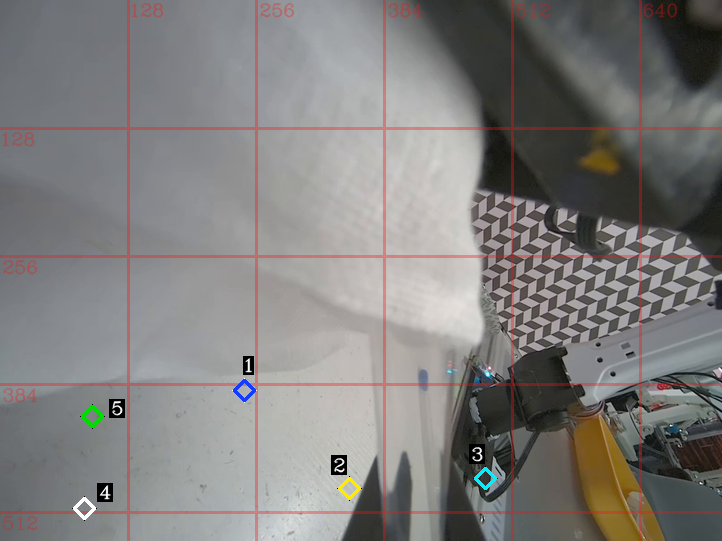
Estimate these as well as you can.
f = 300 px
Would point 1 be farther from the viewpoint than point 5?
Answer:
yep
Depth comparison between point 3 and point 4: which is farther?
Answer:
point 3
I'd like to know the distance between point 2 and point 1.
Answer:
~115 millimetres
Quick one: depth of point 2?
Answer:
~245 millimetres
